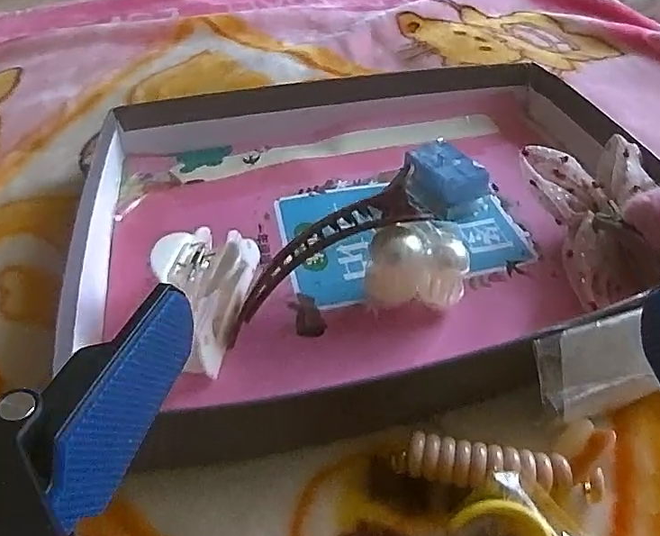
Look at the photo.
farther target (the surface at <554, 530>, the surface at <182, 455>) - the surface at <182, 455>
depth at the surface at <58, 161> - 34.9 cm
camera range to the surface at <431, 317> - 24.8 cm
